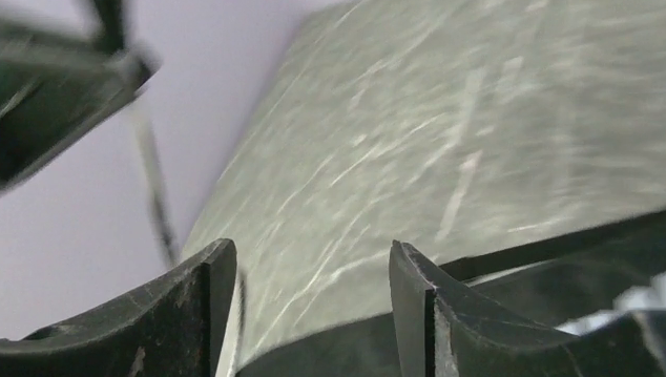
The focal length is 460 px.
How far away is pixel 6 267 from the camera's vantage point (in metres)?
0.660

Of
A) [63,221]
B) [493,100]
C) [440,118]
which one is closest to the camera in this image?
[493,100]

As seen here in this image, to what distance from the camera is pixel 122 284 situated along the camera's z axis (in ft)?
2.516

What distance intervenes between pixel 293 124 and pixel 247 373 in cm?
37.9

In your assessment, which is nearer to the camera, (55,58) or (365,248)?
(55,58)

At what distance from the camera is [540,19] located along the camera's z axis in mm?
477

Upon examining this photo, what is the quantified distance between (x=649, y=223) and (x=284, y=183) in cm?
46.2

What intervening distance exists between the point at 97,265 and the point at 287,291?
378mm

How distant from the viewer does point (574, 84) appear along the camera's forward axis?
0.415 m

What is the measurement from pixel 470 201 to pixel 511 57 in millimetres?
169

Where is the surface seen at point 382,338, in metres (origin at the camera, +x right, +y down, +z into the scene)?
(0.047, 0.141, 0.426)

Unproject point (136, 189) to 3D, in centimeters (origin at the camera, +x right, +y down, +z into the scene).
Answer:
(-33.1, 0.2, 76.1)

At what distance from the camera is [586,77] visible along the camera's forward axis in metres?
0.410

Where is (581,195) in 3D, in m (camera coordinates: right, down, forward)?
(0.199, 0.006, 0.364)

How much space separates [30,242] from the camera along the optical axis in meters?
0.675

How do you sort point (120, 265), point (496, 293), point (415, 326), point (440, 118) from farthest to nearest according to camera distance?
point (120, 265) > point (440, 118) > point (496, 293) > point (415, 326)

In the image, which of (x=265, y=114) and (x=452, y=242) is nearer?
(x=452, y=242)

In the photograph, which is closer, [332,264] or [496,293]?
[496,293]

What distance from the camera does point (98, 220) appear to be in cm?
73.1

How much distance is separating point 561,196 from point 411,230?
146 mm

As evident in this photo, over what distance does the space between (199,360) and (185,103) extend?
751mm

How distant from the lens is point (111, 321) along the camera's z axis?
8.0cm

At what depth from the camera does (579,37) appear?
0.434 metres
